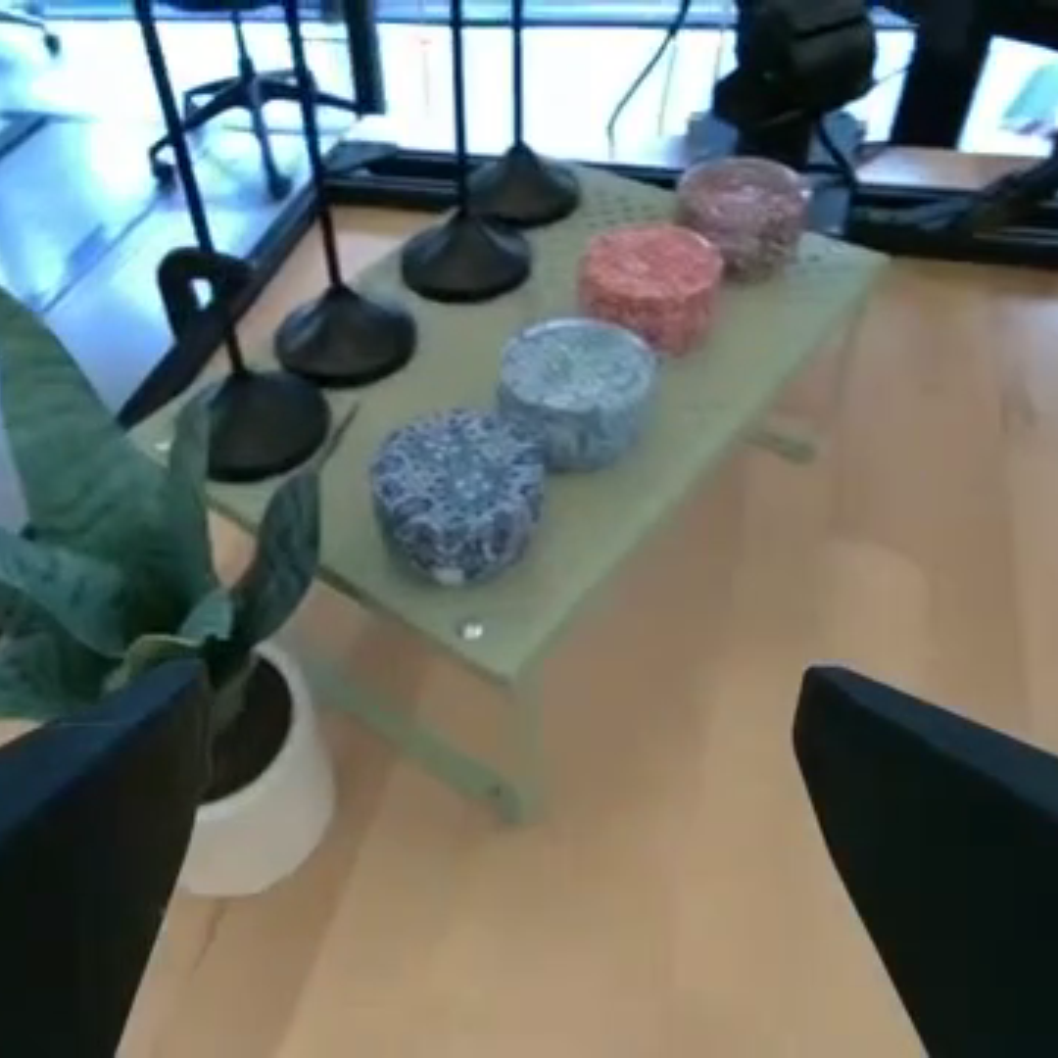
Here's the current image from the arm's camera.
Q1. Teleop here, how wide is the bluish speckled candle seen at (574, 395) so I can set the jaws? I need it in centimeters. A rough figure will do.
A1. 6 centimeters

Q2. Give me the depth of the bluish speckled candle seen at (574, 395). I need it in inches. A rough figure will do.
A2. 14 inches

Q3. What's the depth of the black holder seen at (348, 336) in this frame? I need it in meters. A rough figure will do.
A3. 0.44 meters

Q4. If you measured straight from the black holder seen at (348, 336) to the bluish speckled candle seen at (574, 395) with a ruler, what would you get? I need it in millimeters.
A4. 128 millimeters

